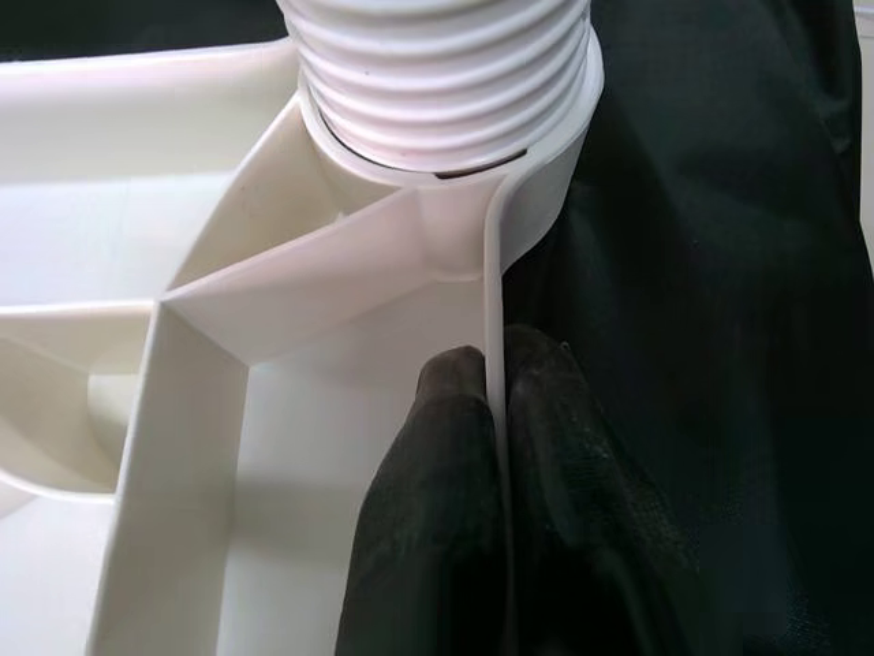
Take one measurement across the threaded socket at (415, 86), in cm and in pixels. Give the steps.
True size ≈ 4.7 cm
Endpoints: (309, 86), (566, 86)
Apparent size = 566 − 309 = 257 px
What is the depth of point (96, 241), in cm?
18.0
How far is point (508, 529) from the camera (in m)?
0.064
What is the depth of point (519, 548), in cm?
6.2
